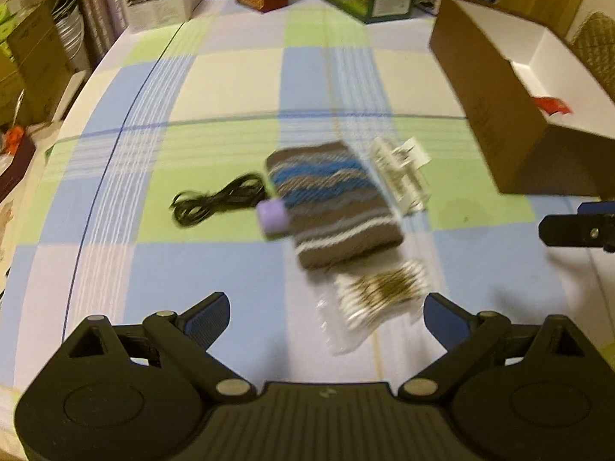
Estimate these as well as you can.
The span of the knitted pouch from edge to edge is 81 mm.
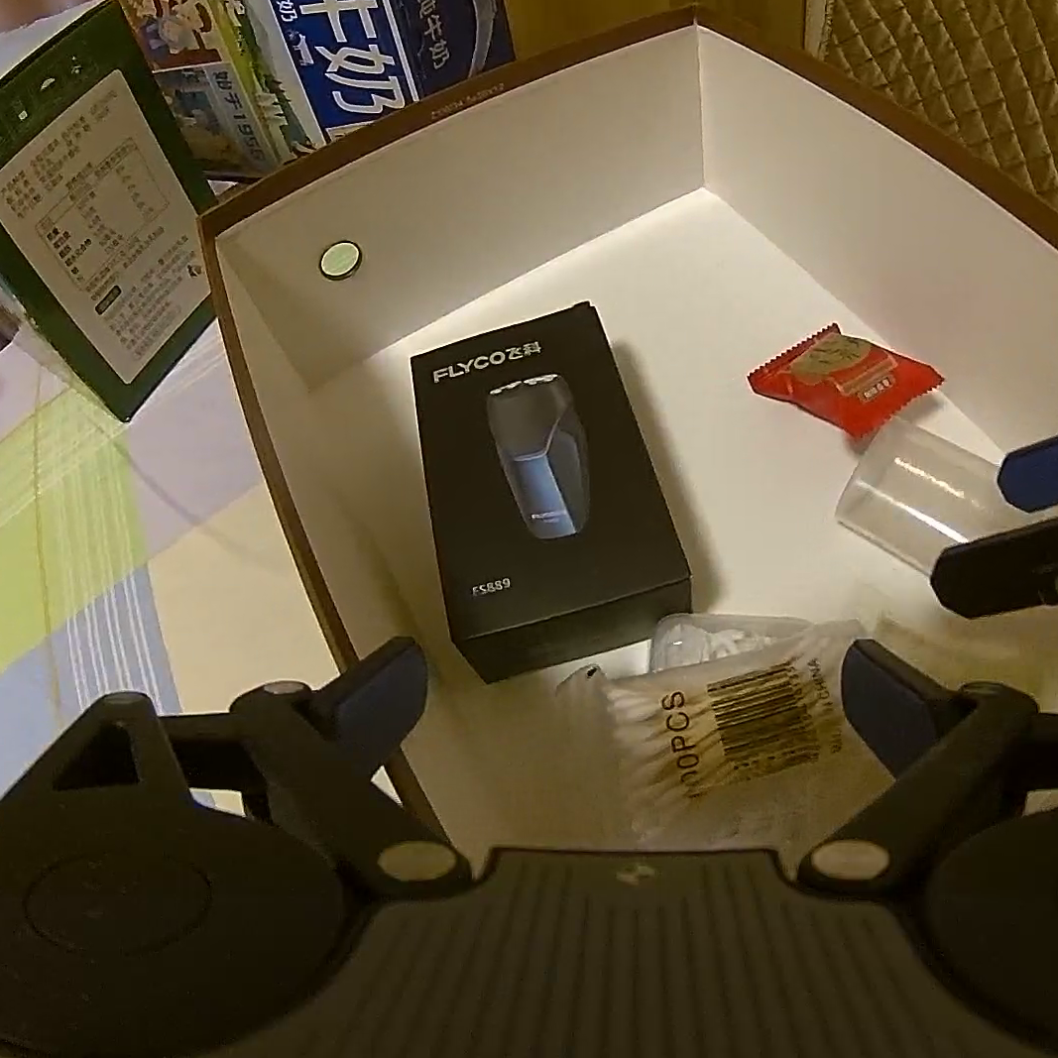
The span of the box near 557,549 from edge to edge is 78 mm.
